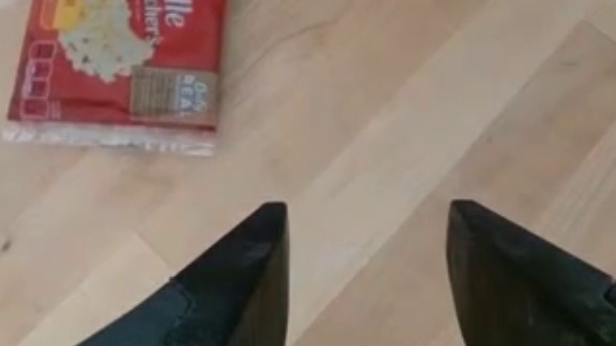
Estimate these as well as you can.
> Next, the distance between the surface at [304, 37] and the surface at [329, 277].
about 12.7 cm
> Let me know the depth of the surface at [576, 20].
about 33.8 cm
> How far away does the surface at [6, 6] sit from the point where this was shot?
about 33.5 cm
